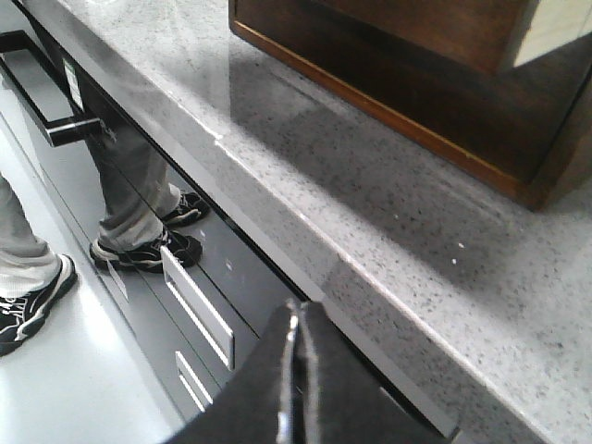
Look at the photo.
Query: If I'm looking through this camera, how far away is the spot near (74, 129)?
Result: Depth: 72.1 cm.
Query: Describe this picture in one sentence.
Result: A tilted view shows a grey stone counter with a brown wooden object on it, dark drawers with pale handles below, and someone's legs and sneakers at the left.
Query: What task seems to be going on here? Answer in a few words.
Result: Unclear; perhaps approaching a counter or drawers
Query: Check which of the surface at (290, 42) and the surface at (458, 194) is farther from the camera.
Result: That would be the surface at (290, 42).
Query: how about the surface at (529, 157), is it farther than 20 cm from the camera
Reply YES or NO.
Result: YES
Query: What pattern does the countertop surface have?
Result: It is grey with small dark and light speckles.
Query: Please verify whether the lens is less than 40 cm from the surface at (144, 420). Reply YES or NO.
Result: NO
